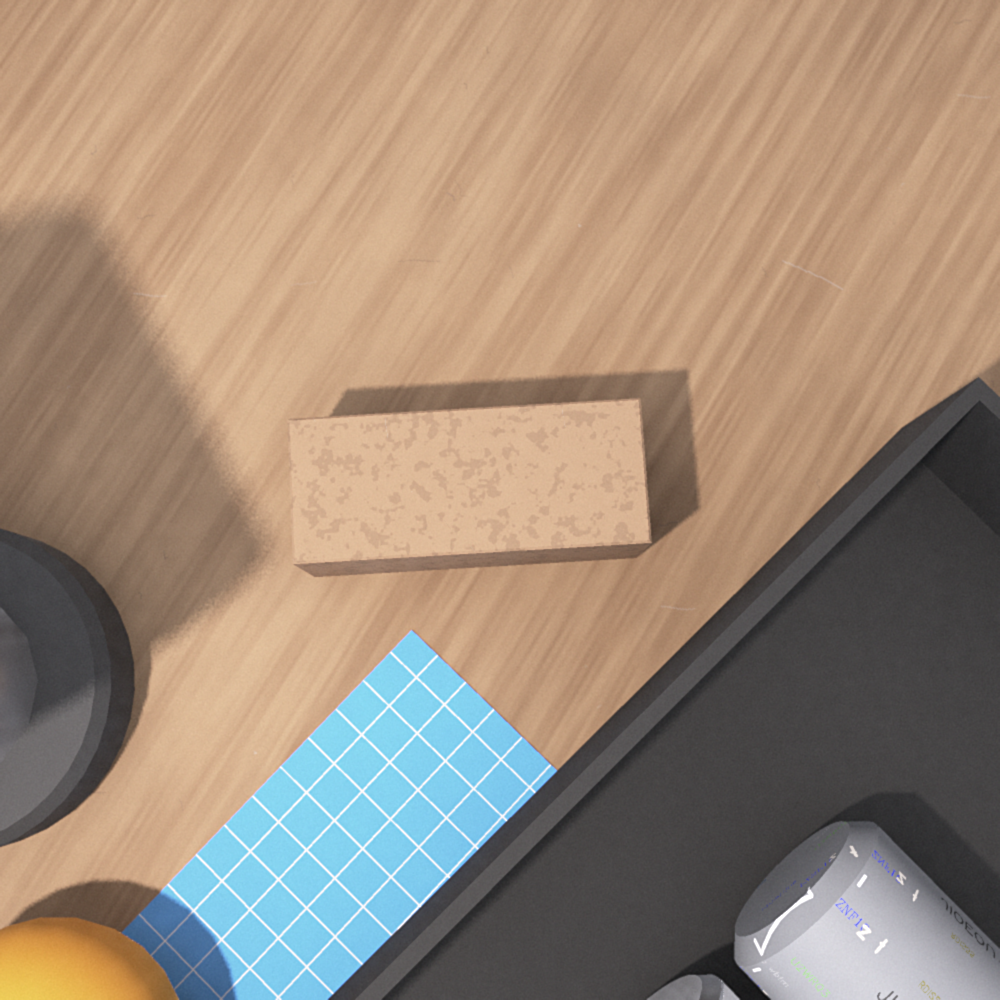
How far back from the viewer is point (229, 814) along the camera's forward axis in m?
0.439

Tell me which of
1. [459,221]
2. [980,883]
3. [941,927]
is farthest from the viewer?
[459,221]

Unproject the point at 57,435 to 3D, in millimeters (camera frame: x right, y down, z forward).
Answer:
(-157, -23, 458)

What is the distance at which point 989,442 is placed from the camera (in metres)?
0.398

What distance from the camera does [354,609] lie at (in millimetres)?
449

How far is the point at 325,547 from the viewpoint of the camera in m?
0.403

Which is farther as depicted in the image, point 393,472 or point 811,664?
point 811,664

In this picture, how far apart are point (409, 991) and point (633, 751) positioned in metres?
0.108

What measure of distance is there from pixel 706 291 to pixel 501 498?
121 mm

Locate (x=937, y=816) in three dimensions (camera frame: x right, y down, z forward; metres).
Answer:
(0.147, 0.106, 0.435)

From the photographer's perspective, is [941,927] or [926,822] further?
[926,822]

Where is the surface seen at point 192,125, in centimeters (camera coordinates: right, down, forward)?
(-11.3, -13.7, 47.5)

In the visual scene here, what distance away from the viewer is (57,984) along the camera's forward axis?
36.8cm

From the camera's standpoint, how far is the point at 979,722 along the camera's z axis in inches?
17.29

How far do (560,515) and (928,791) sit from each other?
0.523ft

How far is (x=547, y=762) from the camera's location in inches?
17.35

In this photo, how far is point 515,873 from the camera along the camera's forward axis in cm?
43.2

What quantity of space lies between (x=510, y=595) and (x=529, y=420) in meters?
0.072

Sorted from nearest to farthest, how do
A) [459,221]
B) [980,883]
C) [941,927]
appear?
1. [941,927]
2. [980,883]
3. [459,221]

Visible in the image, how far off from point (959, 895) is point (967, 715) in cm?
5.9

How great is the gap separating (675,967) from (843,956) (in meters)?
0.074

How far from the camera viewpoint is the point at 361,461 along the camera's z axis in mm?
407

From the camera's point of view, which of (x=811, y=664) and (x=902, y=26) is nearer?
(x=811, y=664)
